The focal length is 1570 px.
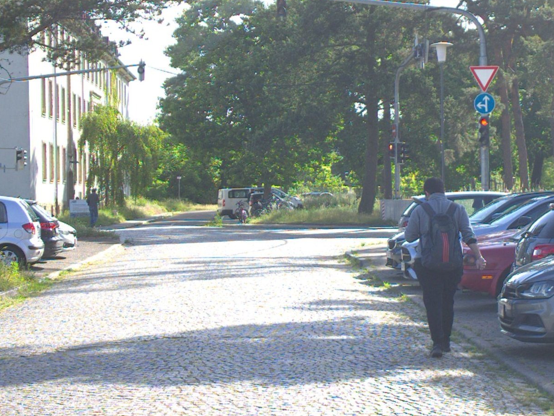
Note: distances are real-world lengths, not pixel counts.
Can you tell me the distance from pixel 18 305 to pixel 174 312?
3701 mm

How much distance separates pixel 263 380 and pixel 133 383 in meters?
1.06

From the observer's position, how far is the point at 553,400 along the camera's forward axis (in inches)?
482

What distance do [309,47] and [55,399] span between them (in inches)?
2361

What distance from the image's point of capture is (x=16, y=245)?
29082 mm

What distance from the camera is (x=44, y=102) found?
255 feet

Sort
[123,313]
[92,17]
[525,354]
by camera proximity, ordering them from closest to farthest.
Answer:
[525,354], [123,313], [92,17]

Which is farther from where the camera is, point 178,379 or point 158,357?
point 158,357

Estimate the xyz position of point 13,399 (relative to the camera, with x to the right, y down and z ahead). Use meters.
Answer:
(-1.96, 1.41, 11.61)

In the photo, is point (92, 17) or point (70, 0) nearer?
point (70, 0)

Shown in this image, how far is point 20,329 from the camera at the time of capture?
17.9m

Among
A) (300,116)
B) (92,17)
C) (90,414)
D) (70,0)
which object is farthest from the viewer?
(300,116)

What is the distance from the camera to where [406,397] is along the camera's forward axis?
11.7m

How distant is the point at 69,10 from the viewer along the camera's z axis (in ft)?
155

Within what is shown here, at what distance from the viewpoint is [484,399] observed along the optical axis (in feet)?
39.2

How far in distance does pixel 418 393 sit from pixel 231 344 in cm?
375

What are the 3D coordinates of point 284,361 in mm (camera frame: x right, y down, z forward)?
(68, 1359, 13982)

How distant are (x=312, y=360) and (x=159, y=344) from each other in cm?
222

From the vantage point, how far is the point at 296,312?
1965cm

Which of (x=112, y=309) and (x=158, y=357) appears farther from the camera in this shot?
(x=112, y=309)

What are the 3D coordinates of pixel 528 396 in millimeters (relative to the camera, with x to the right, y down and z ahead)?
(1997, 1481, 12486)

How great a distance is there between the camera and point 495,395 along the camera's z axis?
40.5ft

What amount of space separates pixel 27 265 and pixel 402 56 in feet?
163
